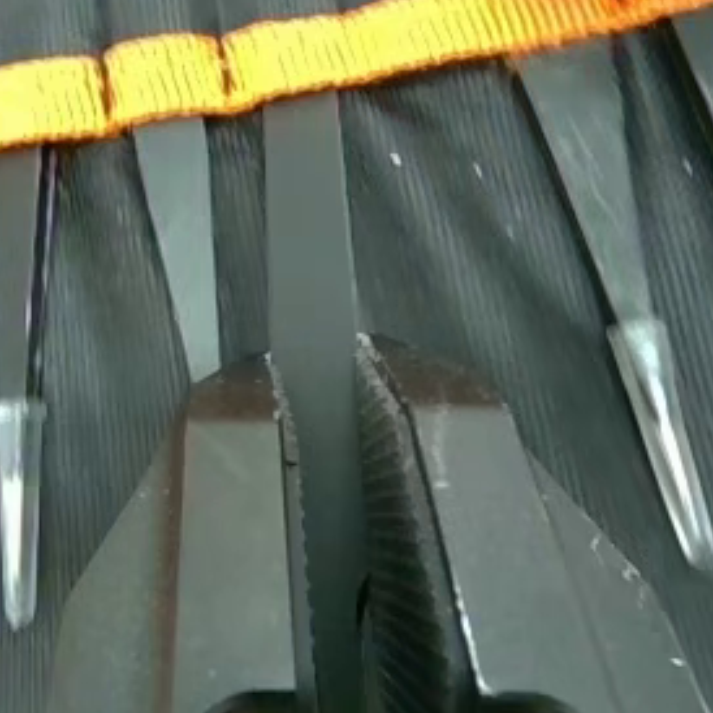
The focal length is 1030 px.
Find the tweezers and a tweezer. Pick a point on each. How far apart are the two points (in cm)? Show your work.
Tweezers: at (638, 316), depth ≈ 10.7 cm
Tweezer: at (303, 212), depth ≈ 11.7 cm
Difference in the image plane ≈ 3.6 cm
Depth difference = 11.7 − 10.7 = 1.0 cm
Straight-line distance = √(difference in the image plane² + depth difference²) = √(3.6² + 1.0²) = 3.7 cm
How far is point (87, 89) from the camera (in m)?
0.12
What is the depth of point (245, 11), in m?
0.12
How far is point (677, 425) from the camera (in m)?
0.10
